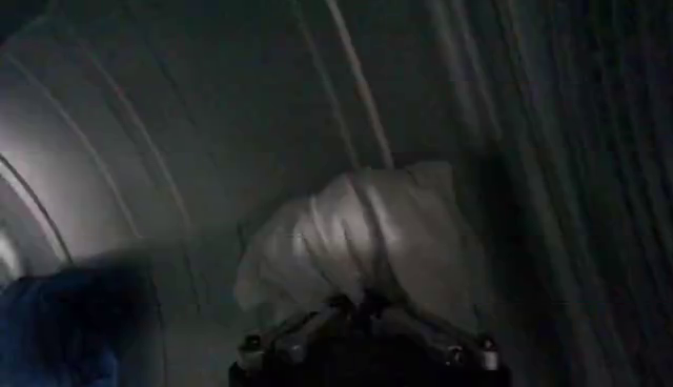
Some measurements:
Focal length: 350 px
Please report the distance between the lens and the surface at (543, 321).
About 23.1 cm.
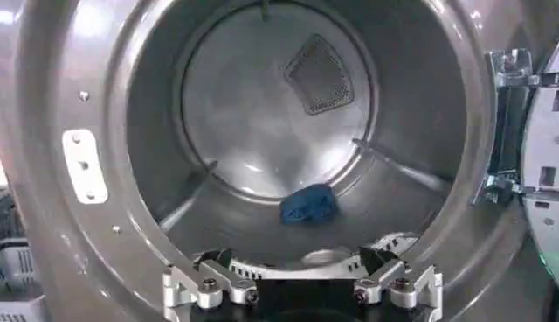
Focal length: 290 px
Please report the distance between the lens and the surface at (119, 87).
About 14.1 cm.
